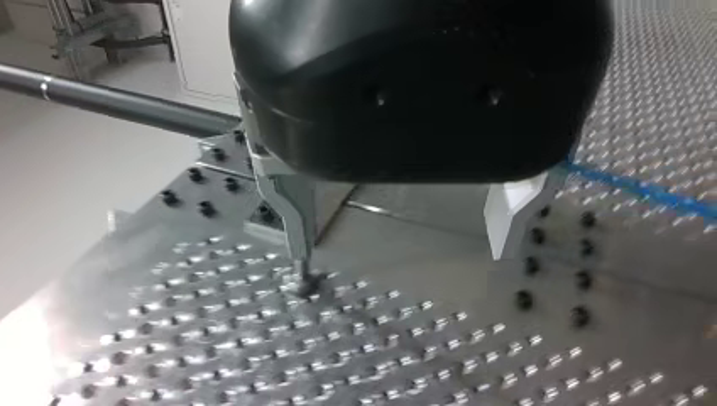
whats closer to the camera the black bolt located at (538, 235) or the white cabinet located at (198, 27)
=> The black bolt
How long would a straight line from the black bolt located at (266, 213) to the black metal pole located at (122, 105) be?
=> 0.295 meters
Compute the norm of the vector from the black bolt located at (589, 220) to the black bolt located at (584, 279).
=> 0.060 meters
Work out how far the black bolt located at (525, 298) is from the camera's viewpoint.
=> 0.289 meters
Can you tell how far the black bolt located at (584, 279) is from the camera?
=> 0.304 meters
